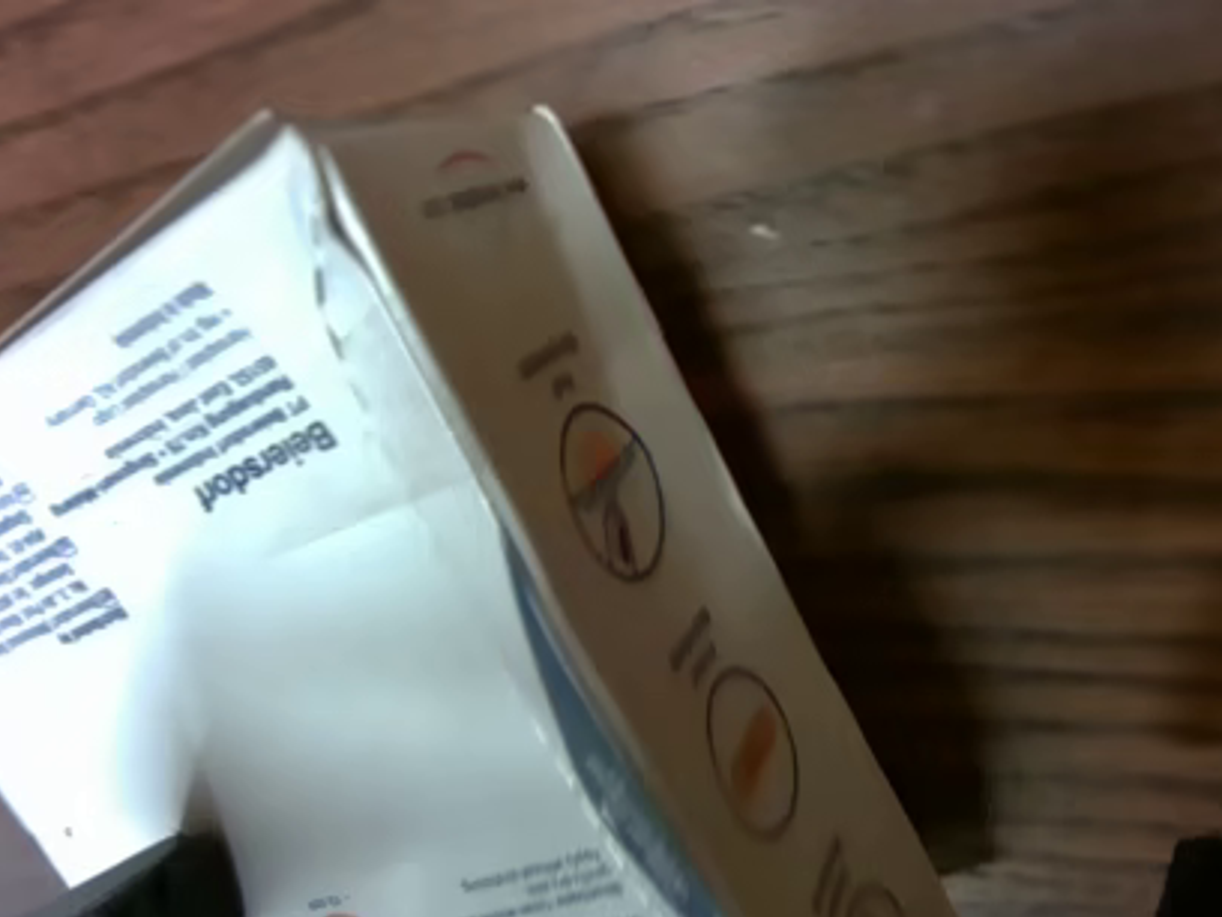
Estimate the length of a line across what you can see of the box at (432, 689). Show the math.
Actual span ≈ 8.1 cm
Edge pixels: (64, 875), (754, 527)
Span in the image = √((754 − 64)² + (875 − 527)²) = 773 px
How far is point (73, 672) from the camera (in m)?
0.09
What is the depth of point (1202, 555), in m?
0.10
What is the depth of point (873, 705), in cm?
11.6
